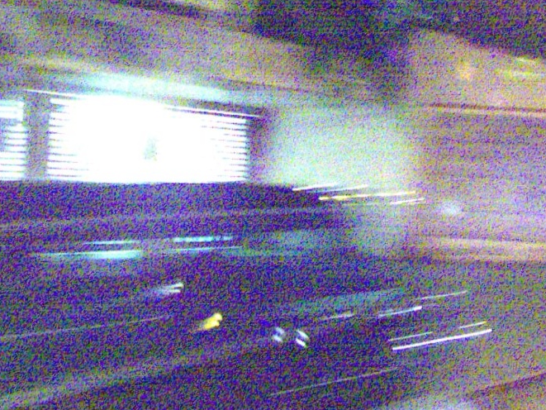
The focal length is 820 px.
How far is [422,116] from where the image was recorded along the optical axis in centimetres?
1211

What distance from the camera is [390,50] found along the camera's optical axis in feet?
39.6

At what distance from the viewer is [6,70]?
8470 mm

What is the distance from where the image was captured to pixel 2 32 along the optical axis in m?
7.98

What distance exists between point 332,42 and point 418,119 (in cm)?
183

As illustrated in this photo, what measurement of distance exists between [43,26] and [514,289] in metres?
6.17

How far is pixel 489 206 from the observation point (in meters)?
12.2

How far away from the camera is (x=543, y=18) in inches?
450

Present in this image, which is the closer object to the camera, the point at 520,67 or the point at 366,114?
the point at 520,67

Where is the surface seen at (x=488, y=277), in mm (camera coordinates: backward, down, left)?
(-10276, 866, -2733)

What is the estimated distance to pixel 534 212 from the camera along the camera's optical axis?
12.1m

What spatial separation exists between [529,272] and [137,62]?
5.71 m

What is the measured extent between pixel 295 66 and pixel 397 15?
234 centimetres

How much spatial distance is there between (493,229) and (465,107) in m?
1.80

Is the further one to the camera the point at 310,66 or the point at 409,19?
the point at 409,19

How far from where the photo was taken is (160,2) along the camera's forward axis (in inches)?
230

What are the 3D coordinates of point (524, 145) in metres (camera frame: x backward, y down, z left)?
(-12.07, -0.85, -3.77)

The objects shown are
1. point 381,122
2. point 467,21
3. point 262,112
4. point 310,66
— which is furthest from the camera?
point 262,112

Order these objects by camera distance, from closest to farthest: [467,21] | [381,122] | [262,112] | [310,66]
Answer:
[310,66], [467,21], [381,122], [262,112]

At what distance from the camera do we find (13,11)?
26.3ft

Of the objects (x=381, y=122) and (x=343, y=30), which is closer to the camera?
(x=343, y=30)

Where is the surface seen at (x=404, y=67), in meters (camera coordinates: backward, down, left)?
(-12.10, -1.99, -1.97)

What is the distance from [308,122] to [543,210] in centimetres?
424
